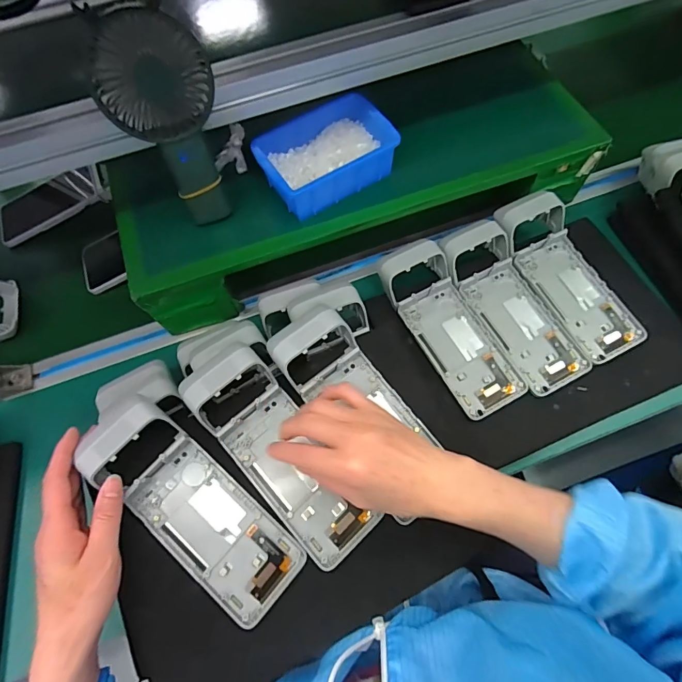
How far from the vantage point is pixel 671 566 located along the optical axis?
31.6cm

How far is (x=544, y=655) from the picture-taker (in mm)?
296

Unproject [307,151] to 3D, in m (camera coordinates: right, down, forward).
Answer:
(-0.039, -0.218, 0.478)

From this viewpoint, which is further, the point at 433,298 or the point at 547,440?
the point at 433,298

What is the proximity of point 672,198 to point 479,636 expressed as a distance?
53.4cm

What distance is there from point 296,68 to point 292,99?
0.033 meters

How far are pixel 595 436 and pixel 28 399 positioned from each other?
66.4 centimetres

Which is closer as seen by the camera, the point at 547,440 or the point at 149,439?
the point at 149,439

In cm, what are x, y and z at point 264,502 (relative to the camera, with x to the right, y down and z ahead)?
(-7.4, 15.5, 39.8)

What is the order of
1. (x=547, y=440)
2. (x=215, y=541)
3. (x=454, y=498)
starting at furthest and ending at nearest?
(x=547, y=440)
(x=215, y=541)
(x=454, y=498)

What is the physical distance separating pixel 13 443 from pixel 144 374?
19.4cm

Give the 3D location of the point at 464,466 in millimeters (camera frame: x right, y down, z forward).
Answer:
(105, 108, 355)

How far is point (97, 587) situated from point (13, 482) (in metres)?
0.246

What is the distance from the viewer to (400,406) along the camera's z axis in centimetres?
43.6

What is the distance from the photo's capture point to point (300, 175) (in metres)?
0.464

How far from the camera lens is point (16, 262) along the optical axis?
1.969 ft

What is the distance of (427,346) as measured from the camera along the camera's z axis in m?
0.506

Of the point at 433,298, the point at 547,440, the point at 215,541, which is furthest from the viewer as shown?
the point at 433,298

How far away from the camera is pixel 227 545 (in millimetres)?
385

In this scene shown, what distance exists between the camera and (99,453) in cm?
35.8

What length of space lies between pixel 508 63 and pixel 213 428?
22.97 inches

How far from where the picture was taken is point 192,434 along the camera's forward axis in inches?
16.28

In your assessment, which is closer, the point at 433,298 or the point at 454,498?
the point at 454,498
